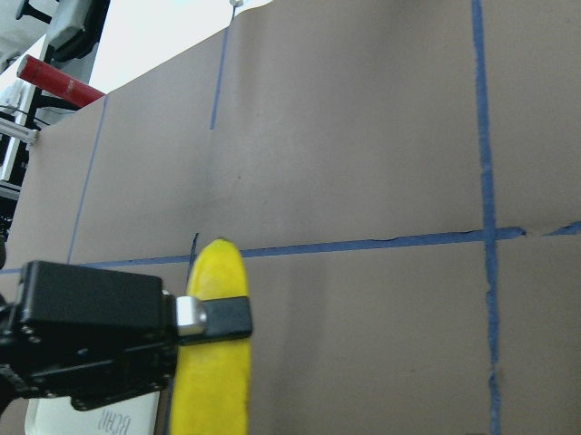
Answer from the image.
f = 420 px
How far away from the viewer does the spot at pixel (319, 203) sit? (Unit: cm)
approximately 48.5 cm
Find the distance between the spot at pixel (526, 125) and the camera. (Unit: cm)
approximately 36.4 cm
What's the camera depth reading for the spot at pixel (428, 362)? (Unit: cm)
approximately 36.2 cm
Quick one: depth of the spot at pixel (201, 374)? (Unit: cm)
approximately 22.6 cm
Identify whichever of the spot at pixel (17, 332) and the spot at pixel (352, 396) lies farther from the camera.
the spot at pixel (352, 396)
